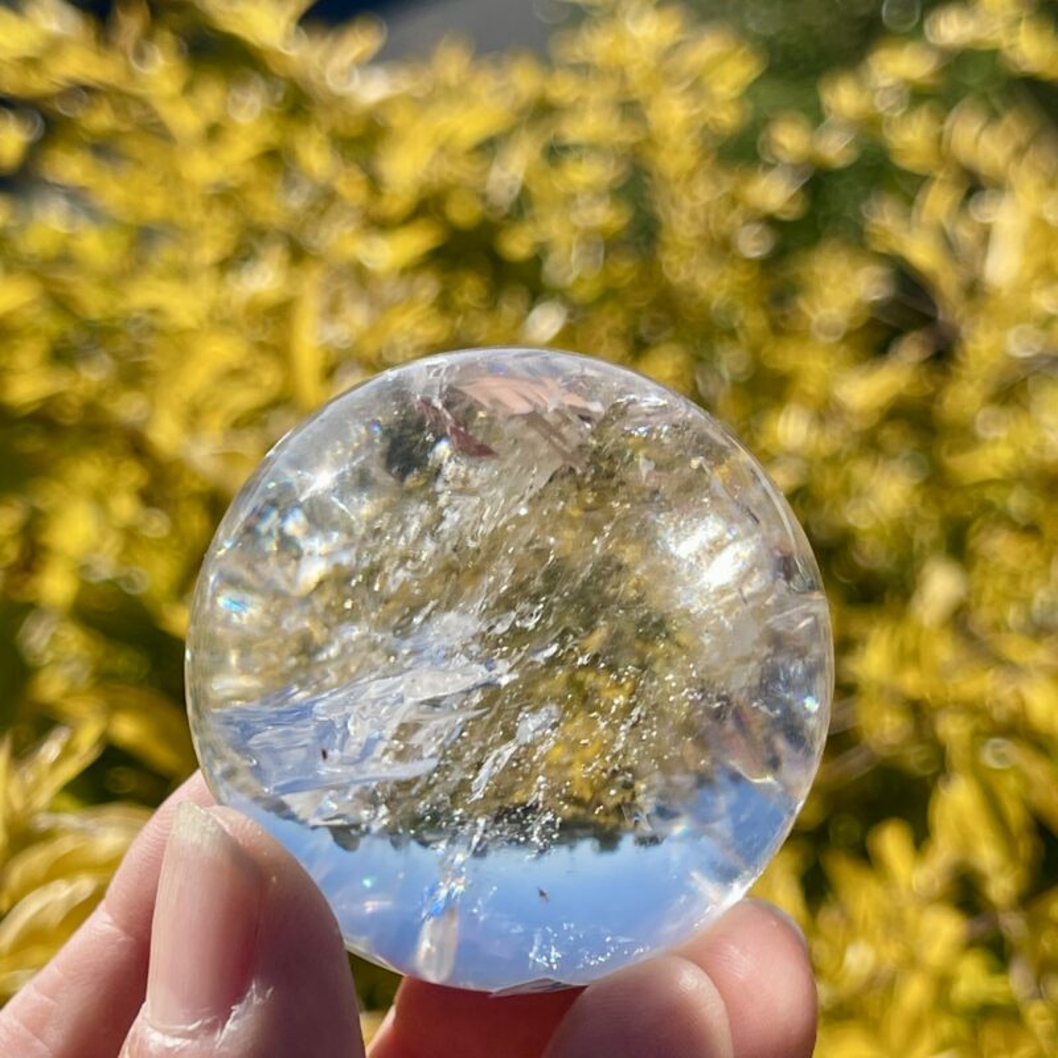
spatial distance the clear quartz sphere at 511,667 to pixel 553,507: 0.5 in
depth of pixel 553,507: 4.9 in
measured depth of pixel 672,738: 4.7 in
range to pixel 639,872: 4.7 in
